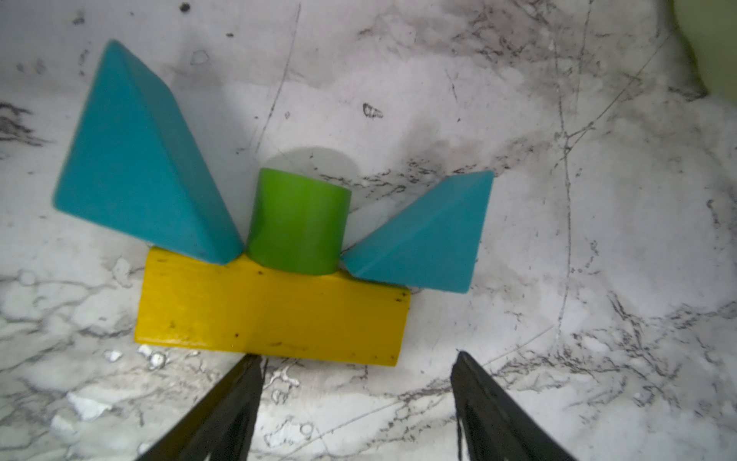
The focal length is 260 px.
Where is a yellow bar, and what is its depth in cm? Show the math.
Position in the image: (242, 306)
Edges: (142, 294), (406, 318)
Size in pixels = √((406 − 142)² + (318 − 294)²) = 265 px
Actual size ≈ 8.6 cm
Depth = focal length × actual size ÷ size in pixels = 260 × 8.6 ÷ 265 = 8.4 cm
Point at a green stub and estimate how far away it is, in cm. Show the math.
Position in the image: (300, 208)
Edges: (252, 215), (343, 232)
Size in pixels = √((343 − 252)² + (232 − 215)²) = 93 px
Actual size ≈ 3.2 cm
Depth = focal length × actual size ÷ size in pixels = 260 × 3.2 ÷ 93 = 8.9 cm
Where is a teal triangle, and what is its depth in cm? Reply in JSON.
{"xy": [136, 183], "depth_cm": 6.5}
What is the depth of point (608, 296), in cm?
14.0
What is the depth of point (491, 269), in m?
0.12
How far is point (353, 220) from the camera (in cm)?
10.7
